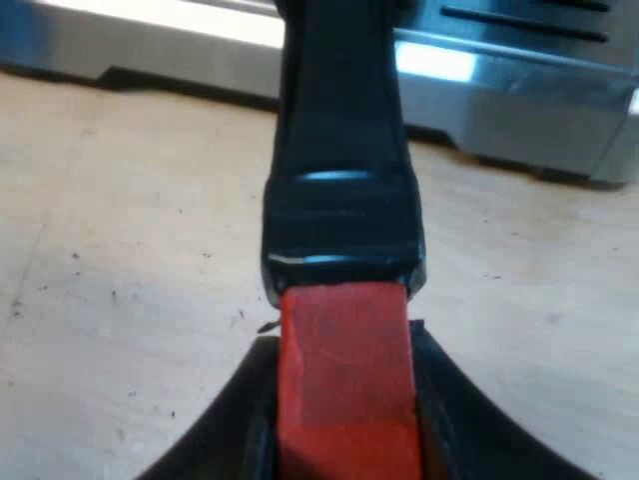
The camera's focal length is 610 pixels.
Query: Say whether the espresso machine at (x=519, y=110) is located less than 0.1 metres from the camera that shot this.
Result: no
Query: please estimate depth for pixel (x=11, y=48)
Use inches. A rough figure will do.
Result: 11 inches
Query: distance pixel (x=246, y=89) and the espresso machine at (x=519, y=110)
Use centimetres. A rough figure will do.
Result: 12 centimetres
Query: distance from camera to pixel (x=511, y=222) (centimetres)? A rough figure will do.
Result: 28 centimetres
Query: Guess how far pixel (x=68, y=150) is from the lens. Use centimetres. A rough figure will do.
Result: 29 centimetres
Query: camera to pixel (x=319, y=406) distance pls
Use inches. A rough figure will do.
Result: 3 inches
